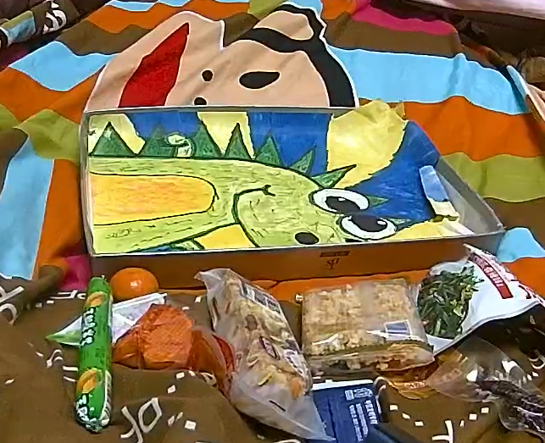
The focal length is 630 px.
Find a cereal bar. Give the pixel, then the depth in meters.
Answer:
(361, 325), 0.371 meters

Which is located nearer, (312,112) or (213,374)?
(213,374)

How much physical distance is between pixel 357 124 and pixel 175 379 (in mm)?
459

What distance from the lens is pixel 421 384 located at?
35.2 centimetres

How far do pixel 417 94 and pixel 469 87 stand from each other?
0.234ft

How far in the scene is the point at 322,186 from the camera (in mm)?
613

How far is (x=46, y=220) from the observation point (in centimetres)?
47.9

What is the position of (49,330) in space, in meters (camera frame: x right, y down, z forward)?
(-0.132, 0.065, 0.355)

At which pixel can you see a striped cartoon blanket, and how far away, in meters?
(242,71), 0.718 meters

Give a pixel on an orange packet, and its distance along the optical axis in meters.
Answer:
(162,338), 0.342 meters

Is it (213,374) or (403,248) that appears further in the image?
(403,248)

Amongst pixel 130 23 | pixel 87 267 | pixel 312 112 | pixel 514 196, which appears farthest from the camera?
pixel 130 23

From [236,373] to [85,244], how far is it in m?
0.21

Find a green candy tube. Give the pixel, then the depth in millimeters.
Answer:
[96,355], 310 millimeters

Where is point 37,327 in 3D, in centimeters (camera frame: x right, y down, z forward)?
(-14.0, 6.3, 35.4)

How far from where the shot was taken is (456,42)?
801 millimetres

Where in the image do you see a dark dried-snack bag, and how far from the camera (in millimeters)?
(543, 418), 311 millimeters

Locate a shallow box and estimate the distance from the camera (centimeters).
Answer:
(480, 219), 55.5 centimeters

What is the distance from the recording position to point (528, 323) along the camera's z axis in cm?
39.9

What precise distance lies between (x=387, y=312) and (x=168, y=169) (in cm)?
29.0

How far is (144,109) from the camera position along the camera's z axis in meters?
0.63

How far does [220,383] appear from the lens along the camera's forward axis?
0.995 ft

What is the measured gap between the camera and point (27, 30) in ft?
2.64
